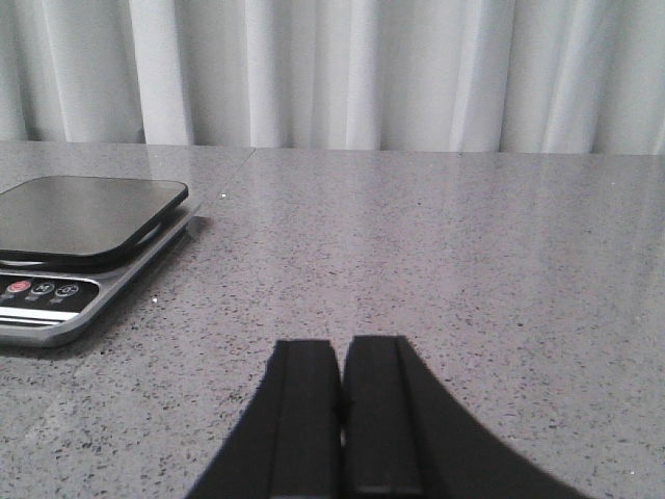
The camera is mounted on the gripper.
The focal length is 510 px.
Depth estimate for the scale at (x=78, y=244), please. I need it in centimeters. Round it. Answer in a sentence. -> The depth of the scale at (x=78, y=244) is 32 centimeters.
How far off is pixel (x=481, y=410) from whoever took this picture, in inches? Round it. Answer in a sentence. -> From the viewpoint of this photo, pixel (x=481, y=410) is 9 inches away.
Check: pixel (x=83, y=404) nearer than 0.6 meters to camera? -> yep
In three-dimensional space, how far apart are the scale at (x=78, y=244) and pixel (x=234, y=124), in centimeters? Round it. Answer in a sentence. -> From the scale at (x=78, y=244) to pixel (x=234, y=124) it is 43 centimeters.
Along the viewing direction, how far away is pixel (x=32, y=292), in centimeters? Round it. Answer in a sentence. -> Seen from the camera, pixel (x=32, y=292) lies at a depth of 29 centimeters.
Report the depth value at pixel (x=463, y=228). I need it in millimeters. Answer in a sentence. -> From the lens, pixel (x=463, y=228) is about 439 millimeters away.
